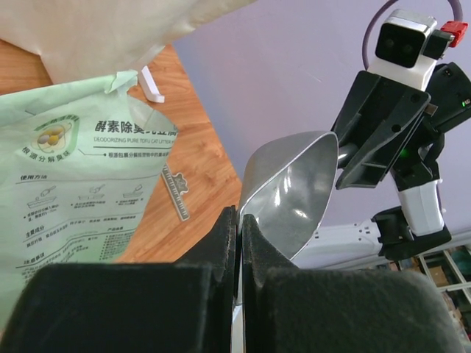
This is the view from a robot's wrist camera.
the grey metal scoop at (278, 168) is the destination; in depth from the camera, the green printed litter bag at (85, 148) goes closer
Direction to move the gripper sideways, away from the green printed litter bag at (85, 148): right.
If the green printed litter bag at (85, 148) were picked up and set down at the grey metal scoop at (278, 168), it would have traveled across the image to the right.
